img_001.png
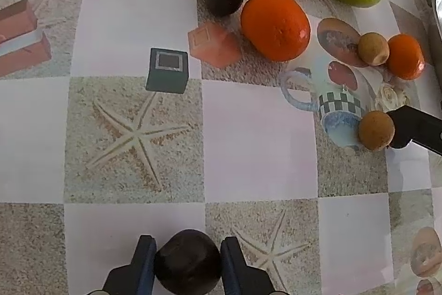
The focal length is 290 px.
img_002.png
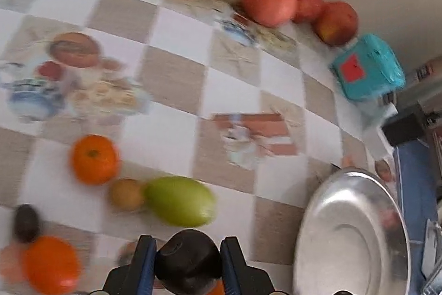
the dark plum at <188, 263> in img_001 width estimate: 2.8 cm
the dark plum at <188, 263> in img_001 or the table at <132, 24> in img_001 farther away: the table
